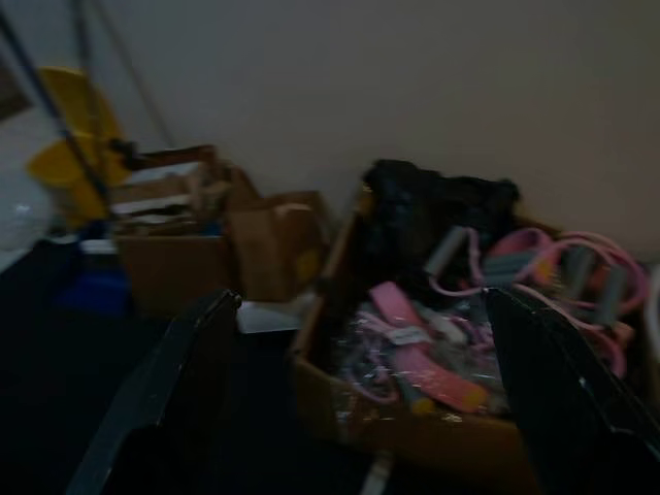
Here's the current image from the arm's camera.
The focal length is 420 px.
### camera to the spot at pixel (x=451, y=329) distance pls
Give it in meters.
0.651 meters

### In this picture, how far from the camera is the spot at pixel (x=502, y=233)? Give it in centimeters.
74.7 centimeters

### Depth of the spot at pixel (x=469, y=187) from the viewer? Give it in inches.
31.8 inches

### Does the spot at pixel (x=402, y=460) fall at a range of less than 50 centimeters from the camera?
no

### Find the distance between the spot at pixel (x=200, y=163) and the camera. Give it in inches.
38.9 inches

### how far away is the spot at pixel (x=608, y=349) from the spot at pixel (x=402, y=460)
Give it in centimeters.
43.5 centimeters

